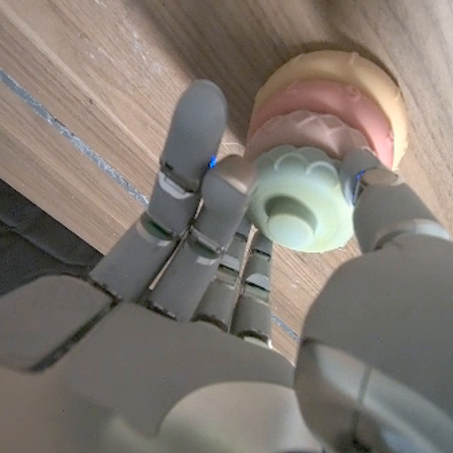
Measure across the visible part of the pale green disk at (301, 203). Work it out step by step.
Actual span ≈ 4.5 cm
Edge pixels: (295, 250), (310, 149)
Span in pixels = √((310 − 295)² + (250 − 149)²) = 102 px
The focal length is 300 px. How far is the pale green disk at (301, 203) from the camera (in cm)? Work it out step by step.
Distance from the camera = focal length × actual span / span in pixels = 300 × 4.5 / 102 = 13.2 cm
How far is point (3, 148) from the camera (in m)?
0.387
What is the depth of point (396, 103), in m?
0.147
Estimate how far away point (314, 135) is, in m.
0.127
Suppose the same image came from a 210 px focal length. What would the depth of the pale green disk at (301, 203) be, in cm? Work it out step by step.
Distance from the camera = focal length × actual span / span in pixels = 210 × 4.5 / 102 = 9.3 cm
